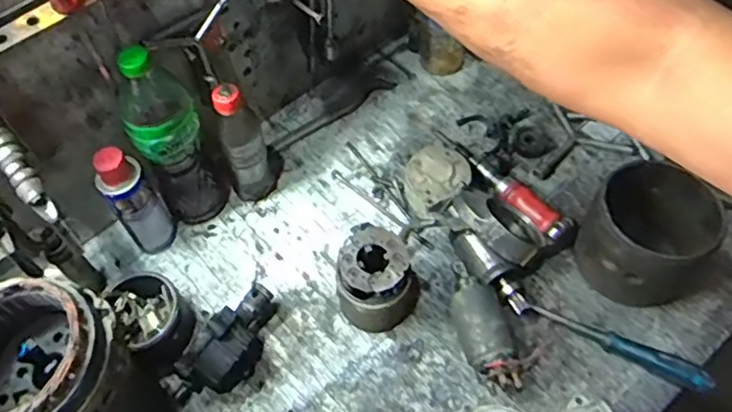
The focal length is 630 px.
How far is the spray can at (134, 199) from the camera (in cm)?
72.9
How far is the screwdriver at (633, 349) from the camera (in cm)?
66.4
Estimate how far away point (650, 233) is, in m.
0.630
